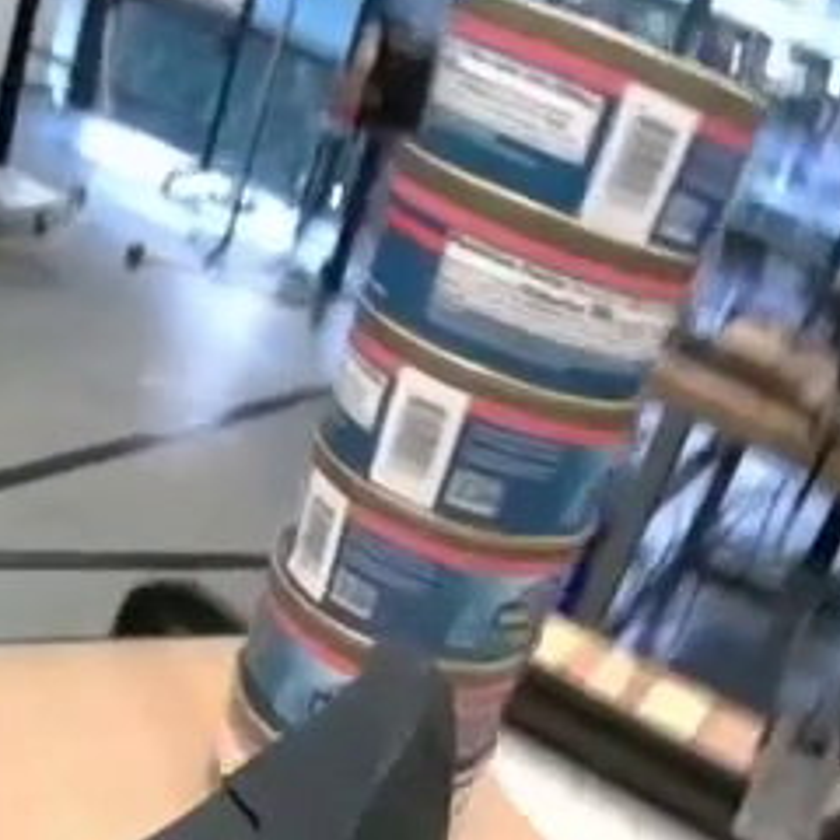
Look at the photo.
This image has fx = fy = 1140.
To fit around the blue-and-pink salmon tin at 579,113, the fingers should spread 41 mm.
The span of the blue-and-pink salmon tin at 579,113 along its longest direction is 78 mm.
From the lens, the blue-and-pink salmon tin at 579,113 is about 255 mm away.
